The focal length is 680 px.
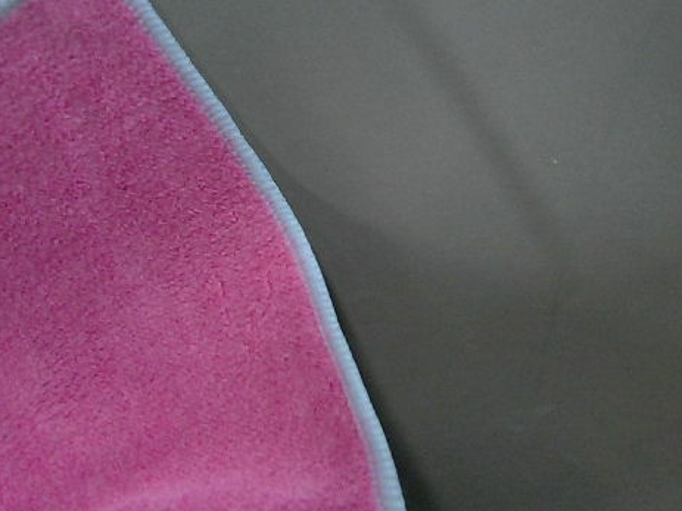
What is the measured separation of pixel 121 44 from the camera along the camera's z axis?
216 millimetres

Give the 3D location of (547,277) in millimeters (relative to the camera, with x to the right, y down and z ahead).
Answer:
(70, 7, 232)

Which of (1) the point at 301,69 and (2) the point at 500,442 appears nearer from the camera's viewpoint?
(1) the point at 301,69

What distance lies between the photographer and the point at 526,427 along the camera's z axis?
0.804ft

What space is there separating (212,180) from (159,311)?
0.164 ft

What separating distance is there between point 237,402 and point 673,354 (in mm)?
151

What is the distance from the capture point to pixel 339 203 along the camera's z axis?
0.229m

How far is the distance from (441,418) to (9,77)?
0.187 m

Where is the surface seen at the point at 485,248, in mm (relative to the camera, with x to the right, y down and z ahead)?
(49, -3, 231)

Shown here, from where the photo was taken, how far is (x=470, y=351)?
23.9cm

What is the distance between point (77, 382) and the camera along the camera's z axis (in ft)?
0.794

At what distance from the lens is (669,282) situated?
230 mm

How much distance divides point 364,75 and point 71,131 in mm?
98

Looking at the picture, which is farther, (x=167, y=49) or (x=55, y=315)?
(x=55, y=315)

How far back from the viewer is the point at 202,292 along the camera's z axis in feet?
0.772

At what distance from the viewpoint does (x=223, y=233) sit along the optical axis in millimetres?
230

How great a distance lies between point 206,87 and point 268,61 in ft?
0.072

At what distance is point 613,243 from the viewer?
228 millimetres

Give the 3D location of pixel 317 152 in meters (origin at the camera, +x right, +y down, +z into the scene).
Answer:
(-0.008, -0.034, 0.226)

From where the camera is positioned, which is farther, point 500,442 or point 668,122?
point 500,442

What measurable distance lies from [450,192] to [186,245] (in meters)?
0.091
